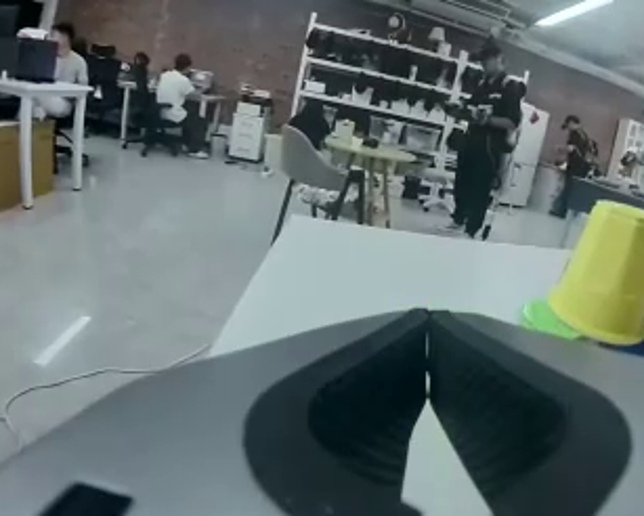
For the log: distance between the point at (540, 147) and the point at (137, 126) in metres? 5.53 m
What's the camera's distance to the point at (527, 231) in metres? 3.00 m
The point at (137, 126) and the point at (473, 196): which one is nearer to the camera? The point at (473, 196)
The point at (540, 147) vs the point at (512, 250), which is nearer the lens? The point at (512, 250)
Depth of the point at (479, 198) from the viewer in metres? 2.32 m
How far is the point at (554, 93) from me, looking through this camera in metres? 3.25 m
